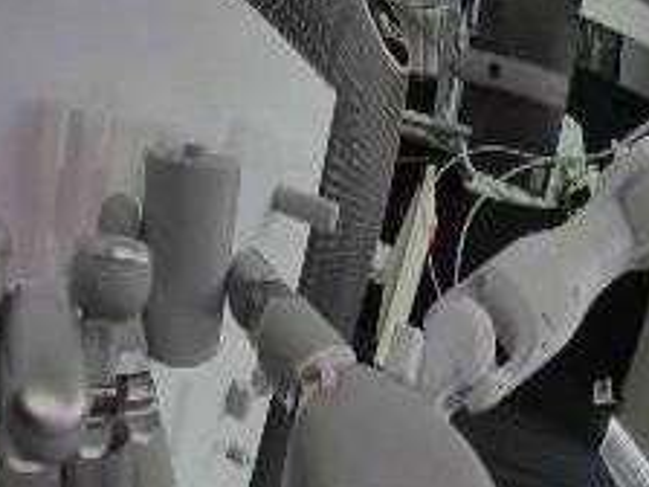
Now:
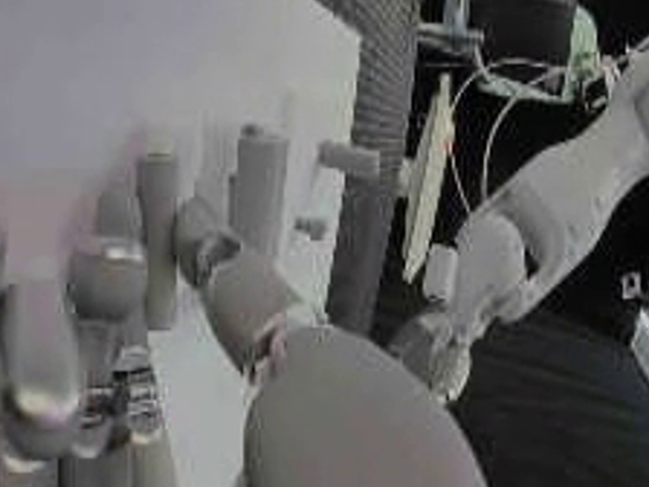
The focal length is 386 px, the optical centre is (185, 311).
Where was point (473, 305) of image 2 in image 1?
[437, 392]
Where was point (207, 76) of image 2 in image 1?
[137, 75]
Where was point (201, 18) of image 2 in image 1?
[136, 12]
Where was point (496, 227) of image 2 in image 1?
[467, 312]
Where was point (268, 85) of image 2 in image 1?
[215, 107]
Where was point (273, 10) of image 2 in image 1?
[230, 30]
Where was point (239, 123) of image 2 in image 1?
[174, 137]
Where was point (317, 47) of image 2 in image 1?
[282, 87]
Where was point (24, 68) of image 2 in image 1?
out of view
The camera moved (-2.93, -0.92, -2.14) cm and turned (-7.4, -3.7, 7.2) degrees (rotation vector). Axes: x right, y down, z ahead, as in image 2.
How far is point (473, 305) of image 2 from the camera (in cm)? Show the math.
Match in image 1: (437, 392)
Lens distortion: too large to triangulate
Depth by eye ≈ 36.7 cm
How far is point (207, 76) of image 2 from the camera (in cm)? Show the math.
Match in image 1: (137, 75)
Lens distortion: too large to triangulate
Depth by eye ≈ 15.1 cm
